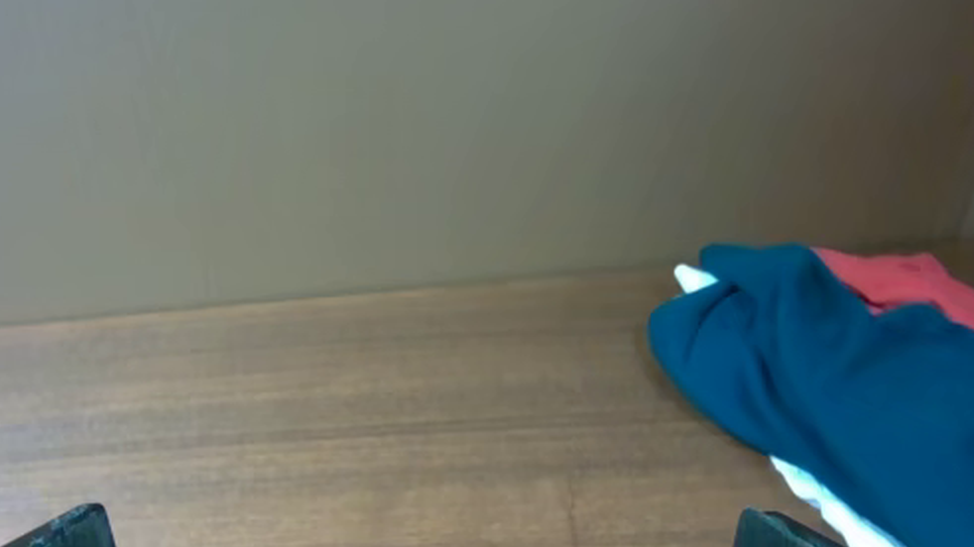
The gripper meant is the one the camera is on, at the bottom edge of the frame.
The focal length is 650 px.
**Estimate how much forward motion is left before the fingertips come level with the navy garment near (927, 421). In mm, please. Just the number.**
196

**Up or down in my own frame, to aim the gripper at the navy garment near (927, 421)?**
down

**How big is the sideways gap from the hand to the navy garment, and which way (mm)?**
244 right

